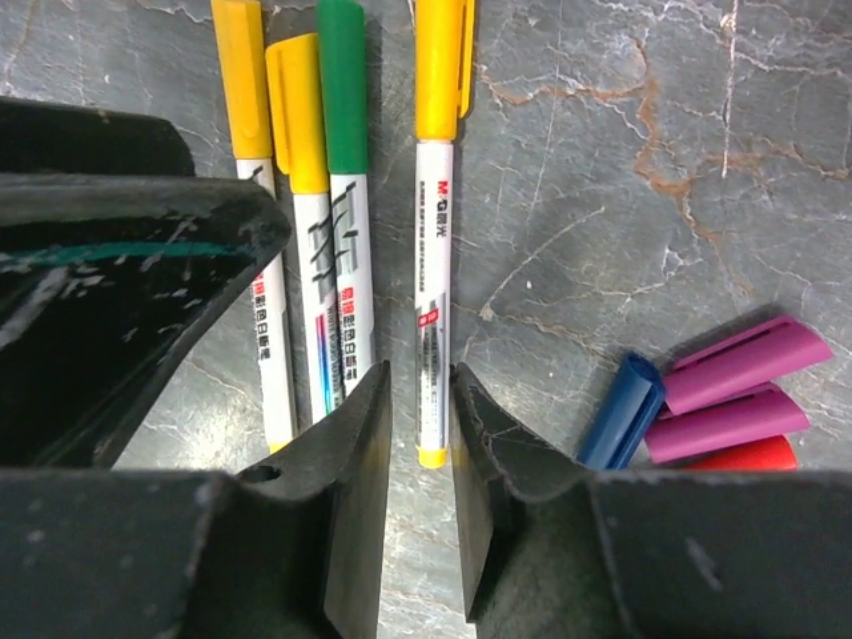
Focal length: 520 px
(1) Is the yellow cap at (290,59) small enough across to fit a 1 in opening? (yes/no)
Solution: Yes.
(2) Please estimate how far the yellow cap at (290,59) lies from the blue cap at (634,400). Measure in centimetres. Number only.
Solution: 13.0
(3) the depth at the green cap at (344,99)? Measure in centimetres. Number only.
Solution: 13.4
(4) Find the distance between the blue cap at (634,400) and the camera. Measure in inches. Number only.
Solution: 5.7
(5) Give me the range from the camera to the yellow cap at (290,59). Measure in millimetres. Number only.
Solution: 133
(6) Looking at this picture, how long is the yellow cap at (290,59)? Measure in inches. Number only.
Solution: 1.5
